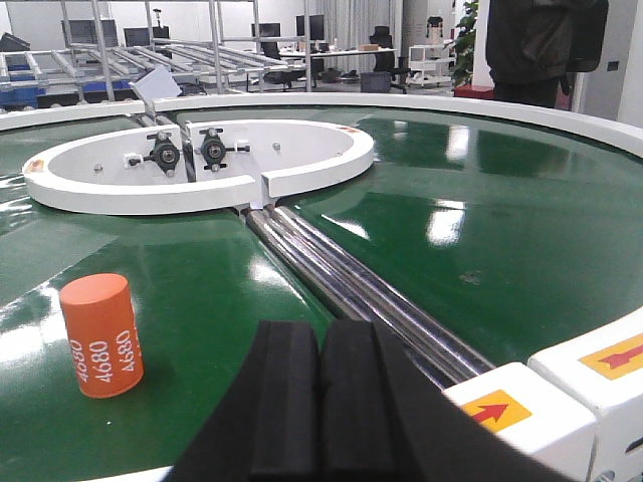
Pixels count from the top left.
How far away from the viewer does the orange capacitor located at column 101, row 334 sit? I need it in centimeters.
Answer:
About 33.5 centimeters.
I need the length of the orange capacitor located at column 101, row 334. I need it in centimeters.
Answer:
About 8.6 centimeters.
